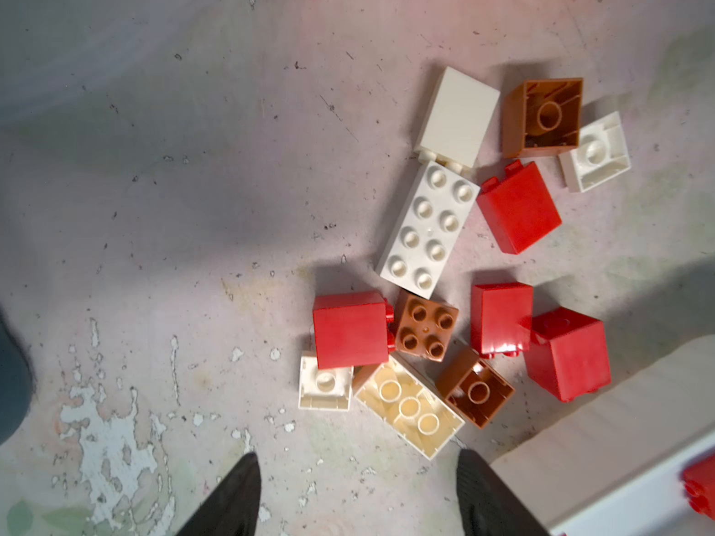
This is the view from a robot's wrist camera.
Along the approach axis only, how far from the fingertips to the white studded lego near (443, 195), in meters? Approx. 0.106 meters.
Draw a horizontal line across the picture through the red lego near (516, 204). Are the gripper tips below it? Yes.
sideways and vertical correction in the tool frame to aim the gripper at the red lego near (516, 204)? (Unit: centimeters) Aligning the claw with the red lego near (516, 204) in gripper coordinates takes 8.9 centimeters to the right and 4.6 centimeters up.
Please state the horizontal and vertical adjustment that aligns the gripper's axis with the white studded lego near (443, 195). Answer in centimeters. Move the gripper 4.6 centimeters to the right and 5.2 centimeters up.
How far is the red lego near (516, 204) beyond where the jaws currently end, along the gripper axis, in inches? 4.4 inches ahead.
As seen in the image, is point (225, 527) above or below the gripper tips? In the image, point (225, 527) is below the gripper tips.
